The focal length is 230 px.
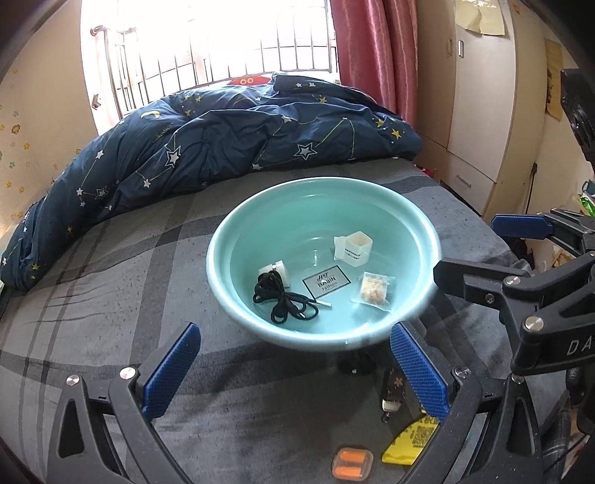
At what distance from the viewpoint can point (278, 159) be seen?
0.538 m

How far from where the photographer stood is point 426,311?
25.9 cm

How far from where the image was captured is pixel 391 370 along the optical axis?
211 mm

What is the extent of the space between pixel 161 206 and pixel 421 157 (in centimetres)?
139.1

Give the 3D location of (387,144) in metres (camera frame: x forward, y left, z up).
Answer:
(0.541, -0.261, 0.314)

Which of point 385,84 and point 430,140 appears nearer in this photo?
point 385,84

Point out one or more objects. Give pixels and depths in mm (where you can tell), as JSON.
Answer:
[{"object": "clear snack packet", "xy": [374, 290]}, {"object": "crumpled navy star-print duvet", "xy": [223, 142], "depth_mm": 516}, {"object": "small white box", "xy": [353, 248], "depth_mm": 317}, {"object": "yellow packet", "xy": [413, 441]}, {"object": "black cord", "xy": [283, 302]}, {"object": "white wardrobe", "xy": [483, 93]}]

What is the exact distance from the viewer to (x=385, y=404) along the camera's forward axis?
0.187 metres

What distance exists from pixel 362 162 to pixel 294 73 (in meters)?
1.369

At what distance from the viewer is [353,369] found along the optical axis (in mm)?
219

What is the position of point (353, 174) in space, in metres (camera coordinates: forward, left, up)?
(0.543, -0.154, 0.213)

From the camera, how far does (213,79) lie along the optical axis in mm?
1247

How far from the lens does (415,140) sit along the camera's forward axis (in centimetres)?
56.0

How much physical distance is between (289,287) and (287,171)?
0.375 m

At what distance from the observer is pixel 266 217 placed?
33.6 centimetres

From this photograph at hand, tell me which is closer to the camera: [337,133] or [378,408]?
[378,408]

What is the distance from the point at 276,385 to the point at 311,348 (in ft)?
0.317

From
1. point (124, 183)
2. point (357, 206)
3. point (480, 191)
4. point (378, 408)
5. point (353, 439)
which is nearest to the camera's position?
point (353, 439)
